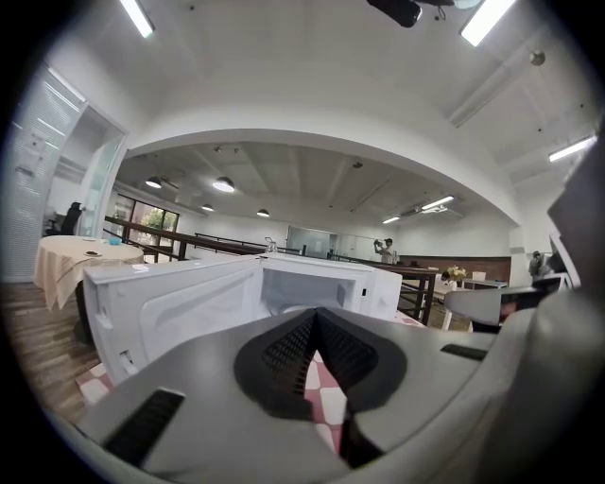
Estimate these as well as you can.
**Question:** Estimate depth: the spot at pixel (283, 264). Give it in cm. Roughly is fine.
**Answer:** 40 cm

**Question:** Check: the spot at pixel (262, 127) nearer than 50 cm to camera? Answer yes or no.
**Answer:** no

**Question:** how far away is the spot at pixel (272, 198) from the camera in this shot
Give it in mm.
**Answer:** 4220 mm

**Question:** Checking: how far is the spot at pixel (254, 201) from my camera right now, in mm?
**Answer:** 4176 mm

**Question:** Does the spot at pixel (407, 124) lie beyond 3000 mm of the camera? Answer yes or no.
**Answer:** no

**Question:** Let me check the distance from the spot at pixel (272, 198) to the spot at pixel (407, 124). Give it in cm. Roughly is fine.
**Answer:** 377 cm

